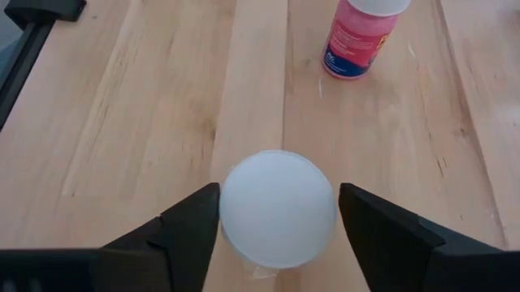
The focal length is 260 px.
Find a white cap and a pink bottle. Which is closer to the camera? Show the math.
White cap: pixel (279, 210), depth ≈ 9.8 cm
Pink bottle: pixel (366, 19), depth ≈ 15.3 cm
Comparison: 9.8 < 15.3
Closer: white cap
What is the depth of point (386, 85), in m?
0.20
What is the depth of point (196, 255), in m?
0.08
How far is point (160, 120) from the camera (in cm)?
18.7
